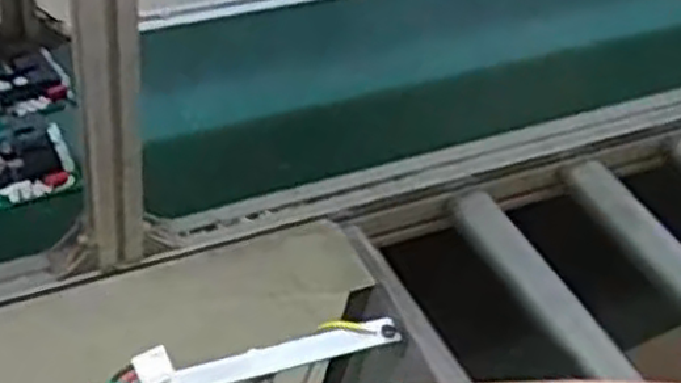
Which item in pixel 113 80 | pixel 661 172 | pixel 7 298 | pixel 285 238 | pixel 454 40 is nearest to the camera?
pixel 113 80

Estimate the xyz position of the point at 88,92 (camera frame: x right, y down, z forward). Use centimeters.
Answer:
(-18.5, -7.3, 69.9)

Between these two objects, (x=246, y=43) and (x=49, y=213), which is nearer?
(x=49, y=213)

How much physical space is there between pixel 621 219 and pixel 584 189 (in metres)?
0.051

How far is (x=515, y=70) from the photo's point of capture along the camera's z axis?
3.656ft

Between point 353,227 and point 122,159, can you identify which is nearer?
point 122,159

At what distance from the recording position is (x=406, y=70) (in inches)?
46.75

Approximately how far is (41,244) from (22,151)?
11.0 centimetres

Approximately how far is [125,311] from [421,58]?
21.38 inches

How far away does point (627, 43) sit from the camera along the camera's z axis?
1.238 metres

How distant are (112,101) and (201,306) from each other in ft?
0.732

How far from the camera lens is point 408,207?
0.992 metres

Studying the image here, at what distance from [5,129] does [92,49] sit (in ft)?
0.999

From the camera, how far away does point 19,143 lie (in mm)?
914

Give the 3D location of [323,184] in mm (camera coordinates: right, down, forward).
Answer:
(-17, -7, 963)

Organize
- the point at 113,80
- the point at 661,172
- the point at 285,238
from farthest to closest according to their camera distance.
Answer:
the point at 661,172, the point at 285,238, the point at 113,80

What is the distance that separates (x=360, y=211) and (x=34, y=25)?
0.413 meters

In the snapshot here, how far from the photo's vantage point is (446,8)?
49.87 inches

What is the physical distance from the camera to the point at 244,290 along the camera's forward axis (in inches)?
34.21

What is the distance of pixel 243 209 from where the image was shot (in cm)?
92.6

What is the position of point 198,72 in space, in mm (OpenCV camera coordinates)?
(-158, -133, 1070)

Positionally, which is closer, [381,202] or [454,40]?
[381,202]

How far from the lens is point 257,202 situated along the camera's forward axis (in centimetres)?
93.6
